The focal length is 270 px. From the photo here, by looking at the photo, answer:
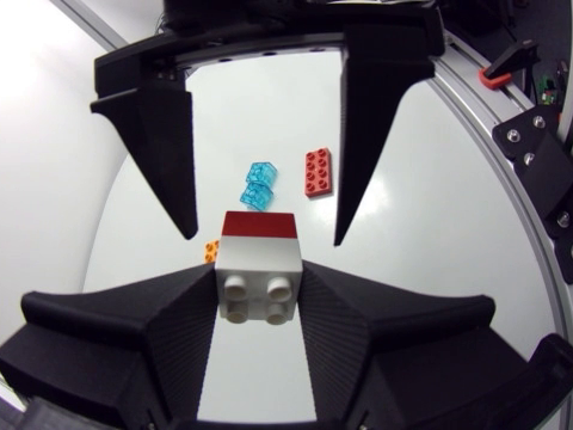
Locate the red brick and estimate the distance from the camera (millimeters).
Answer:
(259, 225), 119 millimeters

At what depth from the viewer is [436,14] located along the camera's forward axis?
0.235 feet

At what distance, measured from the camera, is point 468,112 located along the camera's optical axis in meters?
0.223

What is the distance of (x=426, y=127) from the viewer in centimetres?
28.1

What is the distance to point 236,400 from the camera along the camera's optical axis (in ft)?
0.807

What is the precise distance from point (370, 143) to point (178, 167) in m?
0.086

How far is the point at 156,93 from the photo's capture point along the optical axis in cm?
9.9

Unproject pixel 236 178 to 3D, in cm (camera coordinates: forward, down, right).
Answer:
(41.9, -5.7, -7.8)

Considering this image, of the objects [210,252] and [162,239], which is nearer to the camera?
[210,252]

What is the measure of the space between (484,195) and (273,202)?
0.255 m

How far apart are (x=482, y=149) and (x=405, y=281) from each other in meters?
0.160

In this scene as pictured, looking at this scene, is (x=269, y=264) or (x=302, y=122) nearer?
(x=269, y=264)

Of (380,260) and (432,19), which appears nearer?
(432,19)

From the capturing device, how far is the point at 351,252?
0.882 ft

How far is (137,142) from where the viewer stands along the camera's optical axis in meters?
0.100

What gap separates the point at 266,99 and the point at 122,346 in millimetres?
511

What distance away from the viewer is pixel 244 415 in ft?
0.765

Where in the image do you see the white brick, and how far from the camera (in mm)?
(259, 281), 99 mm

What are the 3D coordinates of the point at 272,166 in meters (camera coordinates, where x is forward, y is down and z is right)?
(0.374, -0.067, -0.019)
